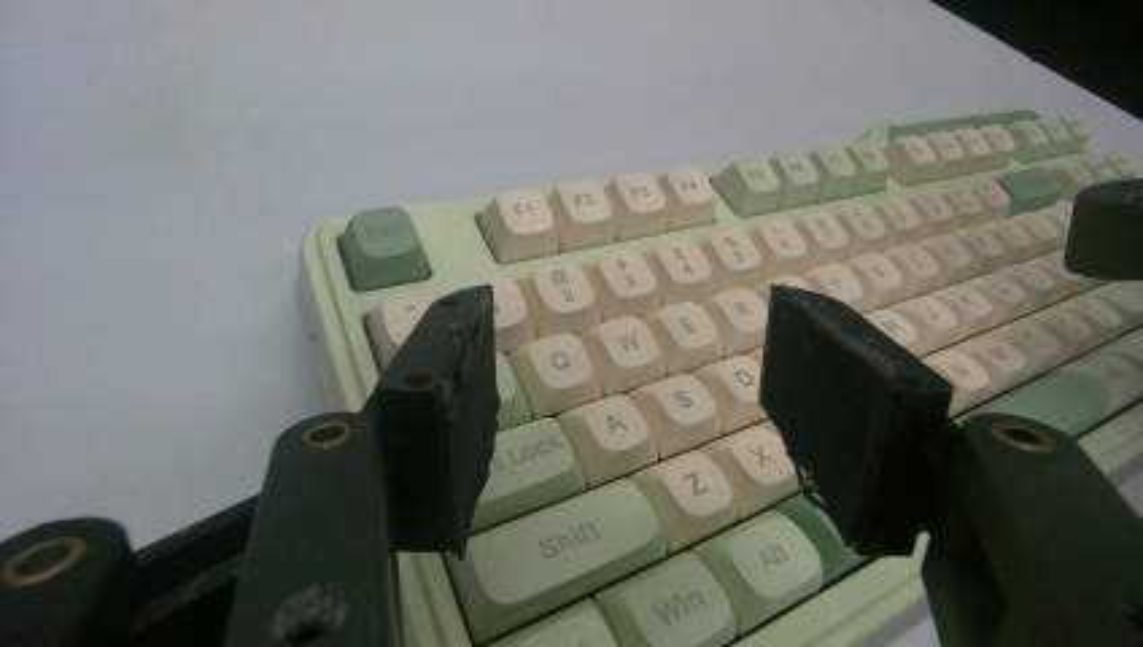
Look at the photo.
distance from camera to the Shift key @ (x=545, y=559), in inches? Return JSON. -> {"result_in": 4.2}
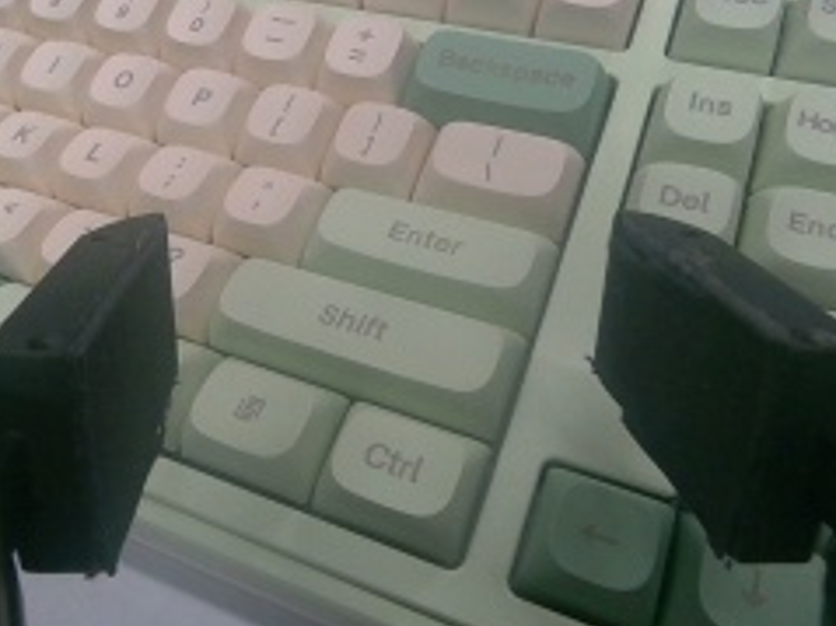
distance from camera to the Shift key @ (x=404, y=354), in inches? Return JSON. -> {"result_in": 4.6}
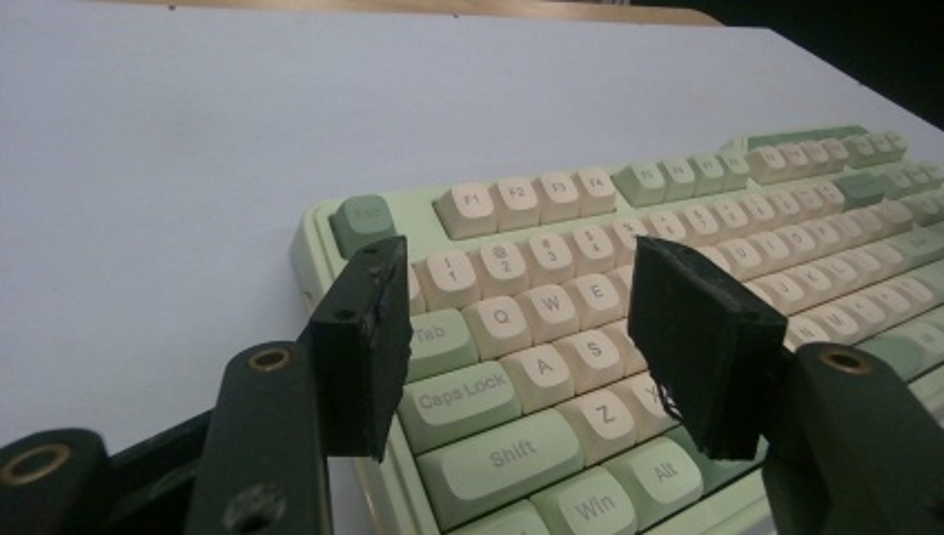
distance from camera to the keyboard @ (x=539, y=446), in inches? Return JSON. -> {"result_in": 4.8}
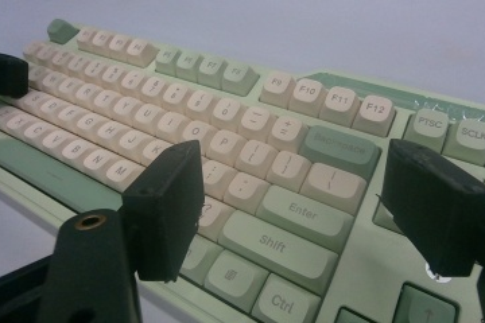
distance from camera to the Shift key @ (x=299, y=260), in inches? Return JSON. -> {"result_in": 4.7}
